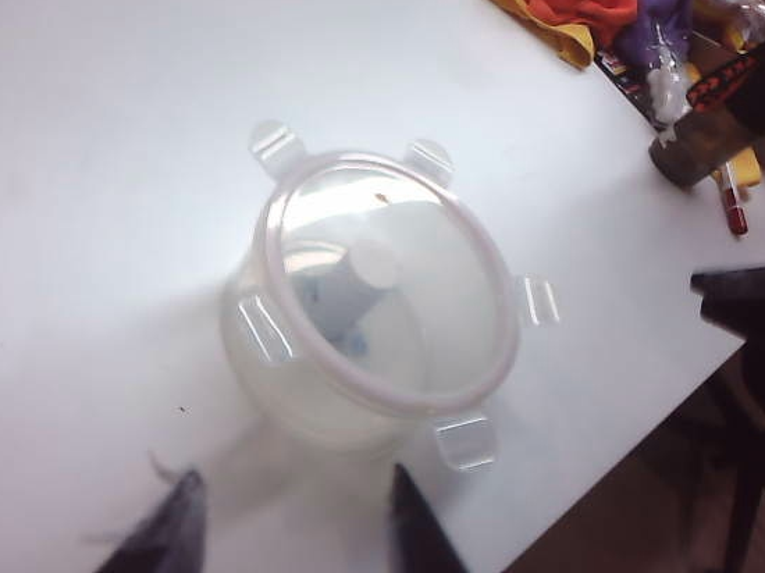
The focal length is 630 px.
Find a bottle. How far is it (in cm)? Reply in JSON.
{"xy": [742, 100], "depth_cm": 67.3}
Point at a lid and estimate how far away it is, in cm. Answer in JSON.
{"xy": [392, 284], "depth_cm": 34.5}
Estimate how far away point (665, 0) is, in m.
0.853
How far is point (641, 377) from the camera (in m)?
0.525
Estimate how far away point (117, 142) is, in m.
0.392
